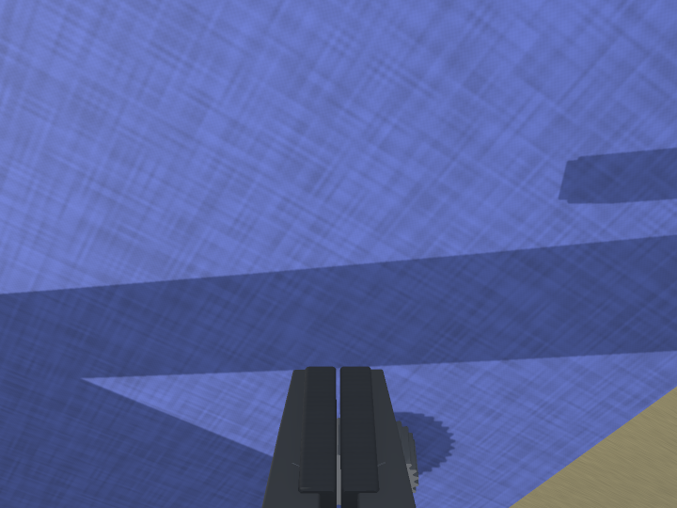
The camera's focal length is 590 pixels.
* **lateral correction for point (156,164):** Left
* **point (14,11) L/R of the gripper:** Left
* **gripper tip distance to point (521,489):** 21.5 centimeters
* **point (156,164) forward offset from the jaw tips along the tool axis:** 9.3 centimeters
